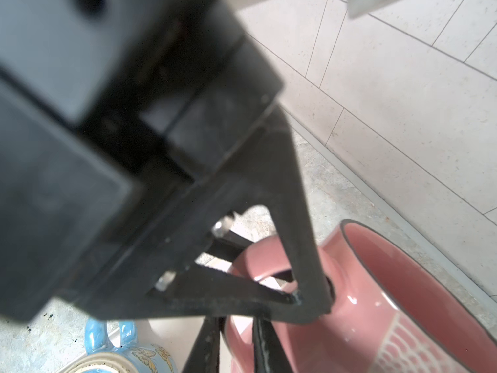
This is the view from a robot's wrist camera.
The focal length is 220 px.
Question: If a detector's box for the mug at (397, 327) landed squarely on the handle at (97, 342), is the box displaced to the left or right of where it belongs?
(a) left
(b) right
Answer: a

Question: Suppose the mug at (397, 327) and the handle at (97, 342) trade spots. Would the mug at (397, 327) then be the one farther left in the image?
(a) yes
(b) no
Answer: a

Question: Moving the handle at (97, 342) and the mug at (397, 327) only sideways so that one eclipses the other as seen from the camera, which gets eclipsed, the mug at (397, 327) or the handle at (97, 342)?
(a) the handle
(b) the mug
Answer: a

